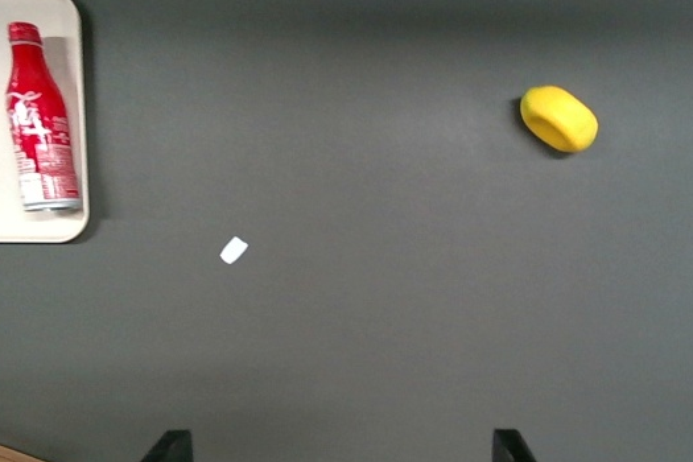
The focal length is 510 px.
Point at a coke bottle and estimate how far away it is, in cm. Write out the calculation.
Pixel: (36, 106)
Endpoints: (22, 22), (52, 208)
Span in pixels = √((52 - 22)² + (208 - 22)²) = 188 px
Real span ≈ 18.2 cm
Distance from the camera = focal length × real span / span in pixels = 510 × 18.2 / 188 = 49.4 cm
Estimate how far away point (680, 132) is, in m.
0.555
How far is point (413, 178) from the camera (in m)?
0.555
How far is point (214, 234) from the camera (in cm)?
55.2
